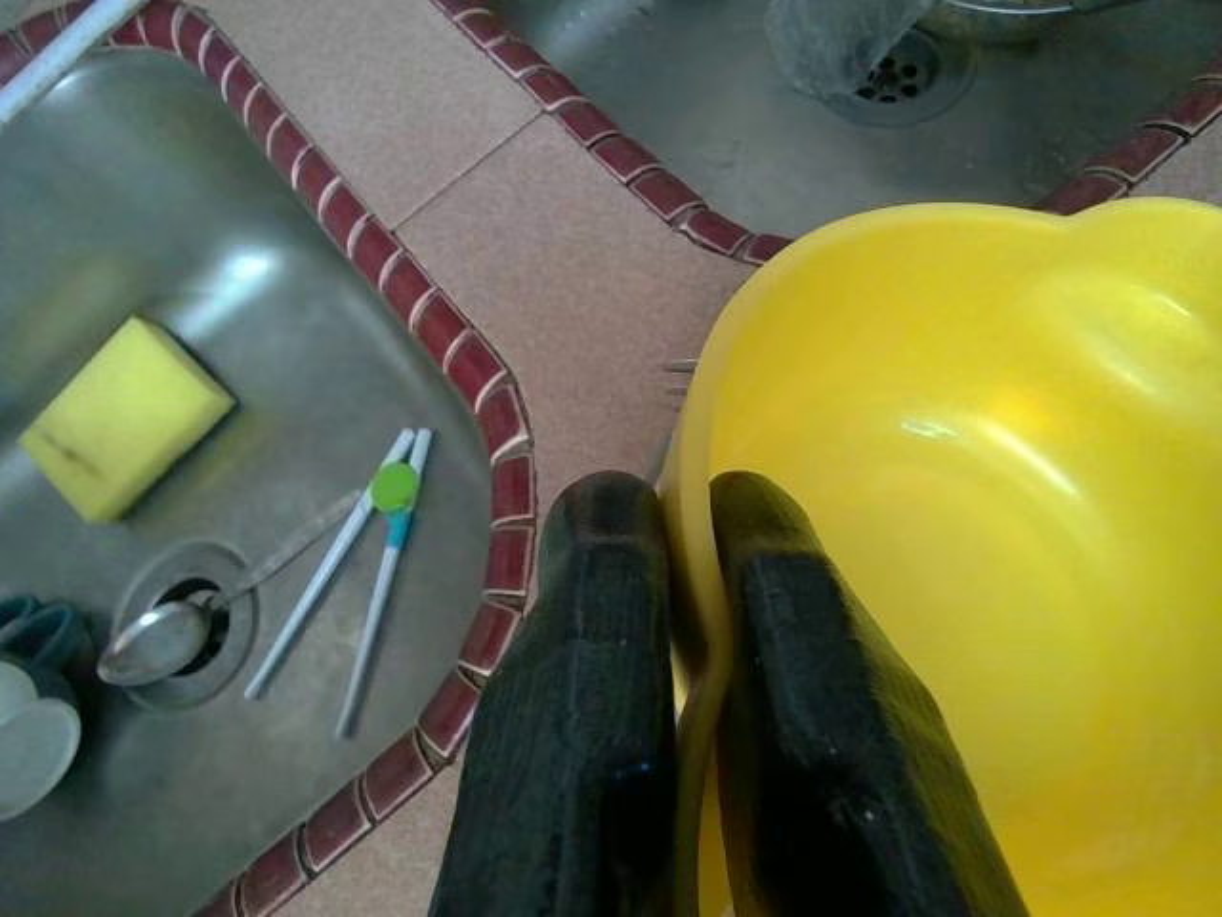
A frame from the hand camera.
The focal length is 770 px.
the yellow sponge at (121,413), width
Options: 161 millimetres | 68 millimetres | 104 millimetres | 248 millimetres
68 millimetres
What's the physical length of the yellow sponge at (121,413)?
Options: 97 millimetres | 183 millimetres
97 millimetres
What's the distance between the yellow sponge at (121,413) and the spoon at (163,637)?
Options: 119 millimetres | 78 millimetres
119 millimetres
